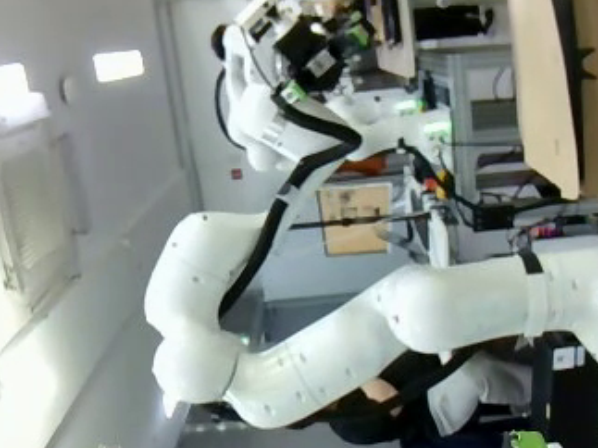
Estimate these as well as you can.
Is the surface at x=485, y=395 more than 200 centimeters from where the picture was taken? Yes.
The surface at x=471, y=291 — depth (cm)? Its depth is about 85.7 centimeters.
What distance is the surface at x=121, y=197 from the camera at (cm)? Somewhere near 424.0 centimeters.
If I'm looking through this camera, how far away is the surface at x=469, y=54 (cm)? I'd estimate 235.3 centimeters.
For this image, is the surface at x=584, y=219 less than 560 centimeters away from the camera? Yes.
